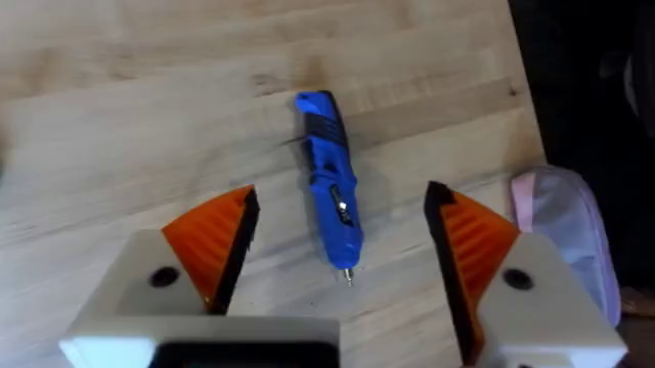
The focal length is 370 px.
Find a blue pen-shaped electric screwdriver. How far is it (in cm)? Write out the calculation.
Location: (333, 182)
Edges: (315, 91), (351, 277)
Span in the image = √((351 − 315)² + (277 − 91)²) = 189 px
Physical span ≈ 22.3 cm
Distance from the camera = focal length × physical span ÷ span in the image = 370 × 22.3 ÷ 189 = 43.7 cm
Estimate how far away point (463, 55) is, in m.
0.516
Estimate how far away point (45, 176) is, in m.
0.374
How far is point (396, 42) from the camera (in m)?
0.490
